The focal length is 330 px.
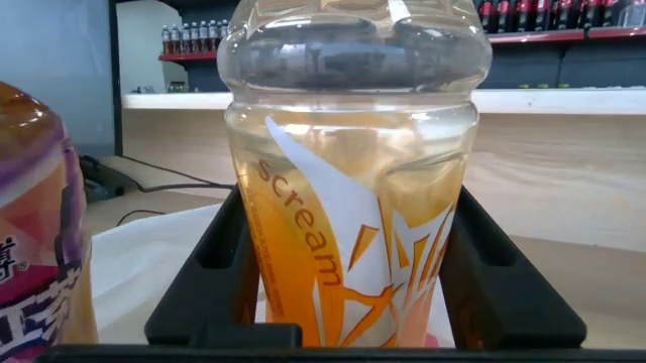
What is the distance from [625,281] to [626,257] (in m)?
0.060

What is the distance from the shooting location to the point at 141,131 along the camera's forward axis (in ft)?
1.875

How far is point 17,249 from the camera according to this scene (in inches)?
3.83

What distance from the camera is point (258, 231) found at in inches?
3.34

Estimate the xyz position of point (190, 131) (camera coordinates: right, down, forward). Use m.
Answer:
(-0.216, -0.081, 0.536)

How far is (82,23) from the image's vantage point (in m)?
0.420

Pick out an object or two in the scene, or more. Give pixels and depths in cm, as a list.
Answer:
- tea bottle (41, 242): 10.3 cm

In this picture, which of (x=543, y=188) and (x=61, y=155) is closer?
(x=61, y=155)

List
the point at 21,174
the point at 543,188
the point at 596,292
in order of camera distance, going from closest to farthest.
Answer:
the point at 21,174 → the point at 596,292 → the point at 543,188

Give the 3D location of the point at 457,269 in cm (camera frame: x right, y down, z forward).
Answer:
(3.6, 2.4, 8.9)

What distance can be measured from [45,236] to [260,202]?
7.8cm

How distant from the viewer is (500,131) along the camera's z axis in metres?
0.388

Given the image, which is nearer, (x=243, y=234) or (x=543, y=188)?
(x=243, y=234)

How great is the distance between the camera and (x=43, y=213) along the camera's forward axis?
10.2cm

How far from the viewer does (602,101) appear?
257 millimetres

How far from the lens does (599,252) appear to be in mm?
372

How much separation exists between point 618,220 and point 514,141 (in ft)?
0.474

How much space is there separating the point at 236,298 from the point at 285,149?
0.114ft
